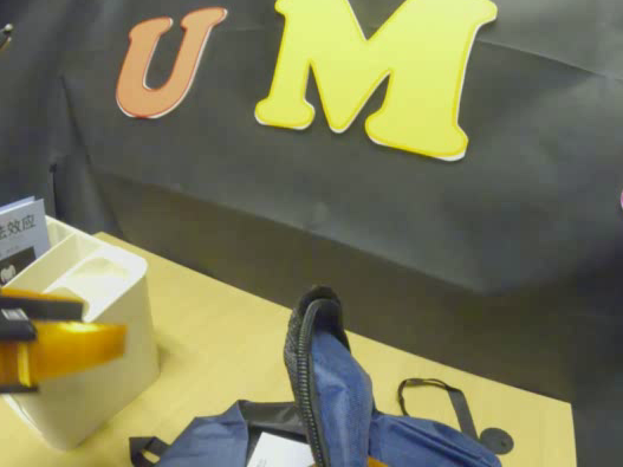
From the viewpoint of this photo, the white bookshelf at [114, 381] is 40.9 cm away.
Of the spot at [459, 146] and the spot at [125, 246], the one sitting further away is the spot at [125, 246].
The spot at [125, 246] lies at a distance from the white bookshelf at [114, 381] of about 60.7 cm.
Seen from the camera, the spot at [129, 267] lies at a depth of 44.1 cm.
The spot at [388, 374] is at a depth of 55.6 cm.
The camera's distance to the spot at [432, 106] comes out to 51.4 cm.
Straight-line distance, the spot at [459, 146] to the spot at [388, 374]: 41.5 cm.
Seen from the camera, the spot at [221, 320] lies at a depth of 65.4 cm.
